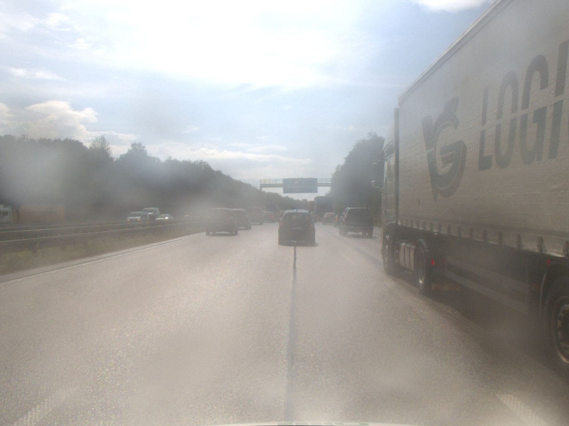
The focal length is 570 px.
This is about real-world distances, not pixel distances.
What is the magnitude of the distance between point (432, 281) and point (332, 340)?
382 cm

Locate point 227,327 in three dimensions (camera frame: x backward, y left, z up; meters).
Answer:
(-7.62, 0.76, -1.44)

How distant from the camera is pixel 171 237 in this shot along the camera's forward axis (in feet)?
103

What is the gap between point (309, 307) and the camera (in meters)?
9.18

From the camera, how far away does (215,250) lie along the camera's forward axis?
22543 mm

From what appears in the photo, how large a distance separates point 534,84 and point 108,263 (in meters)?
13.6

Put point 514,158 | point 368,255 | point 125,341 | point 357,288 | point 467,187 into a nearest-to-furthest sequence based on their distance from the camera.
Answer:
point 514,158 < point 125,341 < point 467,187 < point 357,288 < point 368,255

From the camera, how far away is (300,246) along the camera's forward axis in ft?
85.0

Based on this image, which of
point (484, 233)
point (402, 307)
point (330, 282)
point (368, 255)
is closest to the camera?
point (484, 233)

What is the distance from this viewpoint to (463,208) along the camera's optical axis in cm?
826

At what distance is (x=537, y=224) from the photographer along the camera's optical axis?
582 cm

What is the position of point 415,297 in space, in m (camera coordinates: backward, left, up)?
(-10.19, -2.33, -1.44)

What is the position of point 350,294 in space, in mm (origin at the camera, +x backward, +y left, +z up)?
(-10819, -1247, -1475)

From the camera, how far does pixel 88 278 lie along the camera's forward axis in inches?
507

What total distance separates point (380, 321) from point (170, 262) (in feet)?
34.9

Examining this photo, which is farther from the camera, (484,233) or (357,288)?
(357,288)

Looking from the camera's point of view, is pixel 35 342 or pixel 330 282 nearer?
pixel 35 342

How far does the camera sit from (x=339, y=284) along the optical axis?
1228cm

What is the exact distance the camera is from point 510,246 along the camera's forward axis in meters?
6.41

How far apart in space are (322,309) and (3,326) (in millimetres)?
4535

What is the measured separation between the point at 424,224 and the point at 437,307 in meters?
1.54

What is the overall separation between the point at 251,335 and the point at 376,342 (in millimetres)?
1495
